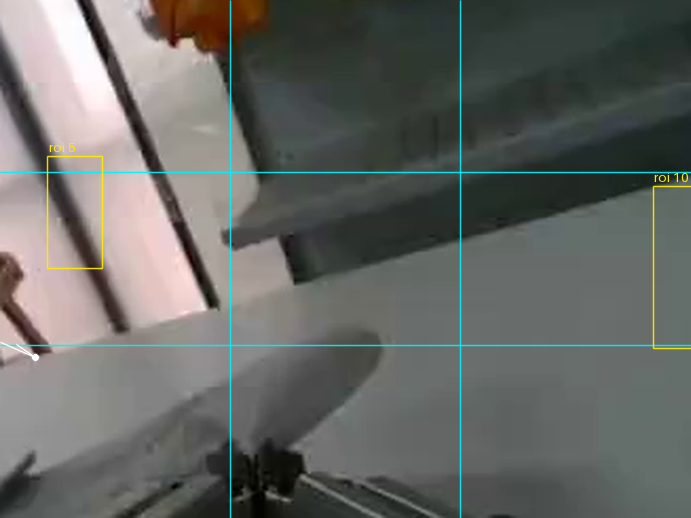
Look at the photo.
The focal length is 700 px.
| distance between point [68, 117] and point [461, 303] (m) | 1.64 |
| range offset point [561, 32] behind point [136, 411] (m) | 0.87 |
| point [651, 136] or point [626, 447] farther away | point [651, 136] |
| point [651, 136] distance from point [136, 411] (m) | 1.15 |
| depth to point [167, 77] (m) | 1.71 |
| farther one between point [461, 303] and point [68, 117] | point [68, 117] |
